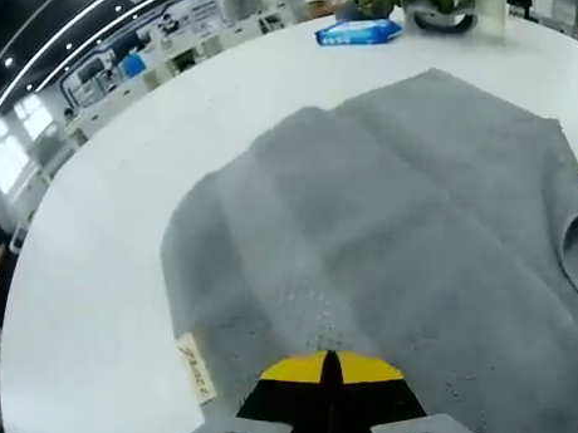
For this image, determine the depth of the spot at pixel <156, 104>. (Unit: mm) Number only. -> 622
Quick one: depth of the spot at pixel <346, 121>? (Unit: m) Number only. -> 0.244
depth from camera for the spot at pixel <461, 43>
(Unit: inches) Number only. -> 15.1
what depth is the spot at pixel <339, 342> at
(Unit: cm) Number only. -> 11.5
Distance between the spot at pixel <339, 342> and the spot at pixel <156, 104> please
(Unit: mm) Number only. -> 739
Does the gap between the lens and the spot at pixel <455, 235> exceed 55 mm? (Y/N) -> Y
